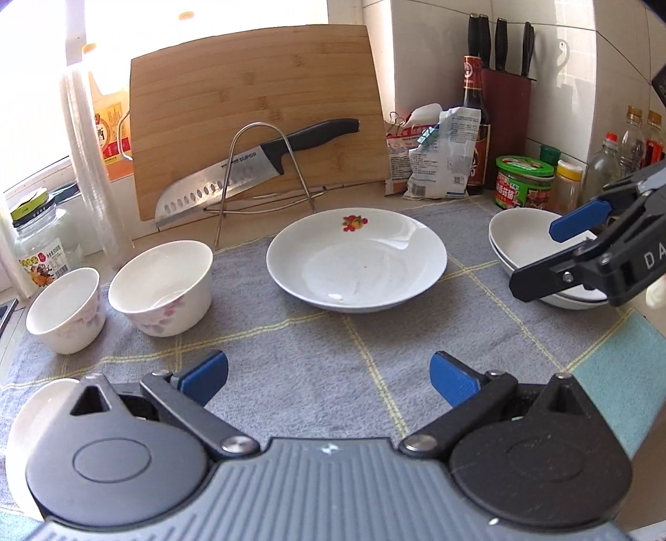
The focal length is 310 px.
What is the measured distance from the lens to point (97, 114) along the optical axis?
1.051 feet

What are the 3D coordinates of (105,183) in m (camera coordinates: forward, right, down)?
(0.328, -0.305, -0.130)

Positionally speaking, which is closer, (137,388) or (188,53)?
(137,388)

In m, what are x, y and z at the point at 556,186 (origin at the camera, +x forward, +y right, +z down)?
(0.398, 0.375, -0.154)

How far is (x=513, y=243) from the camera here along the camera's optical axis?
349mm

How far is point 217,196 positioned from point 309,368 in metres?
0.26

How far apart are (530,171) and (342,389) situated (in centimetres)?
40.9

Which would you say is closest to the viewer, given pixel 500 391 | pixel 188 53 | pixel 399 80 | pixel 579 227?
pixel 500 391

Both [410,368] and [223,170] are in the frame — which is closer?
[410,368]

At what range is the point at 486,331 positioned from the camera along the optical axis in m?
0.25

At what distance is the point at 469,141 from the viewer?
420mm

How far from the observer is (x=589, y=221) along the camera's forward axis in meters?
0.17

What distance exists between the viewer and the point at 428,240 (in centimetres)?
32.5

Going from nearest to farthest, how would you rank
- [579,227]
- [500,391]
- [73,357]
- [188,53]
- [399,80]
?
[500,391] < [579,227] < [73,357] < [188,53] < [399,80]

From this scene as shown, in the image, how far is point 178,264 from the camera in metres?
0.30

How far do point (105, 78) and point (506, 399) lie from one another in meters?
0.57

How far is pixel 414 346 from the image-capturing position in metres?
0.25

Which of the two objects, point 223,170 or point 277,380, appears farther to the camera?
point 223,170

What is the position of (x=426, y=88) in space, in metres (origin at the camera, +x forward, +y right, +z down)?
(0.476, 0.177, -0.350)

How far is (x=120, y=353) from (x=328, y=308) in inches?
8.09

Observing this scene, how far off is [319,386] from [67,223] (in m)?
0.43

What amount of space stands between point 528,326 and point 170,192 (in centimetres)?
43.9

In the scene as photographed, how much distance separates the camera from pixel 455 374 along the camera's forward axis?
11.2 cm
